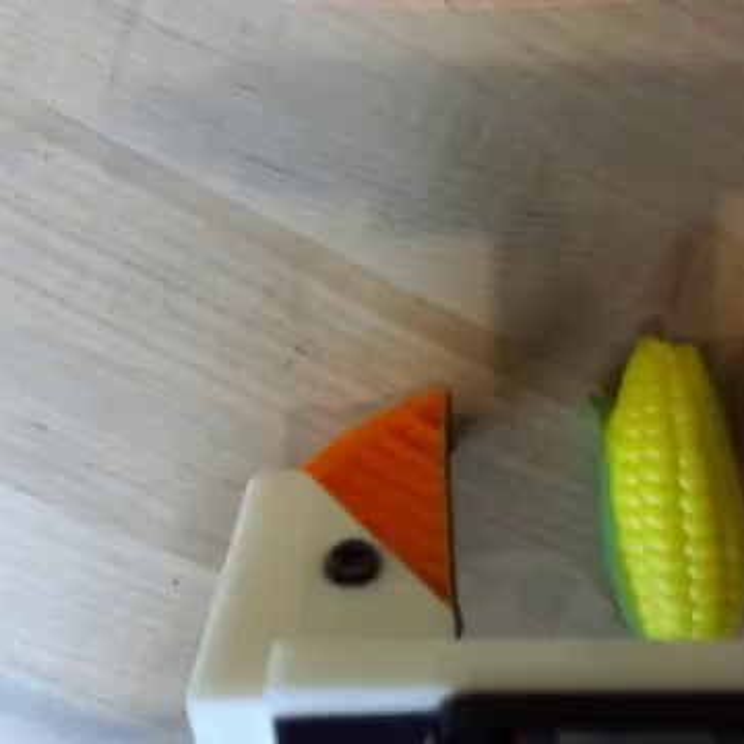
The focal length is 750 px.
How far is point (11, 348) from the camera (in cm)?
18.6
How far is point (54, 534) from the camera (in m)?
0.20
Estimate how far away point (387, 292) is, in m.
0.19
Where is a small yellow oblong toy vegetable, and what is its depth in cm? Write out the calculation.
Pixel: (674, 530)
Endpoints: (608, 488), (738, 488)
Size in pixels = 738 - 608 = 130 px
Real size ≈ 3.1 cm
Depth = focal length · real size / size in pixels = 750 · 3.1 / 130 = 17.9 cm
